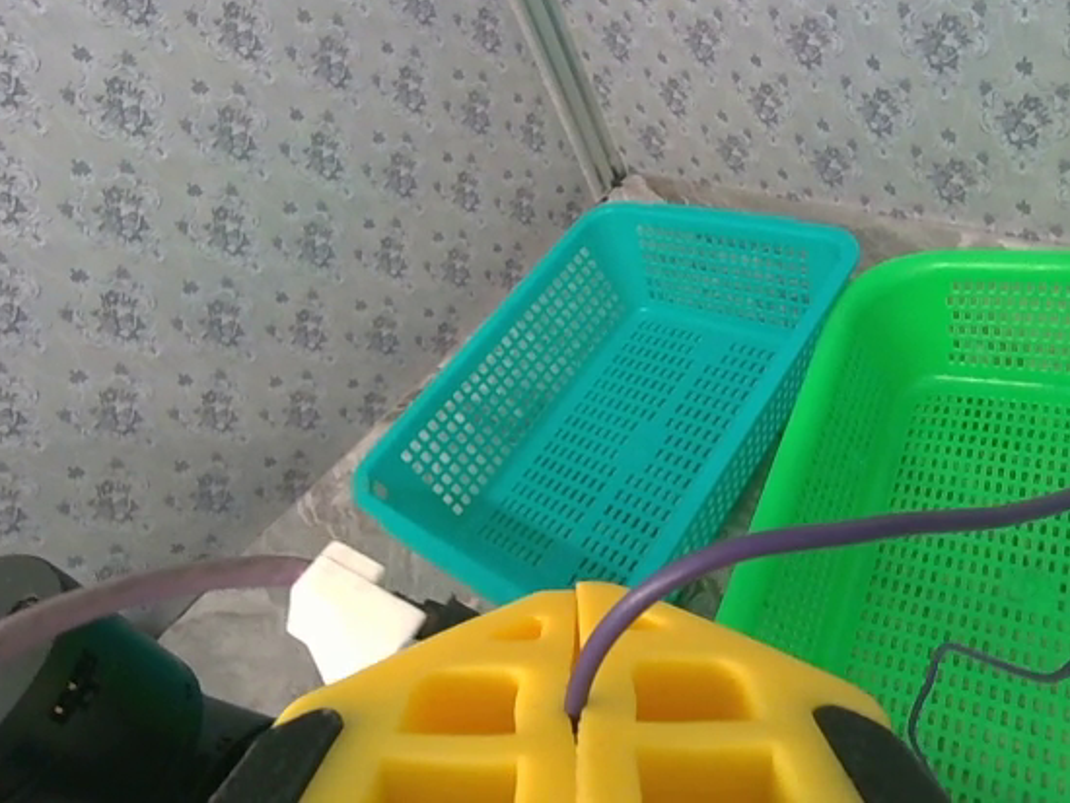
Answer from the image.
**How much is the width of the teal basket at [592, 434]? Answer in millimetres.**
356mm

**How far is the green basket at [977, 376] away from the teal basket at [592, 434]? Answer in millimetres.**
297mm

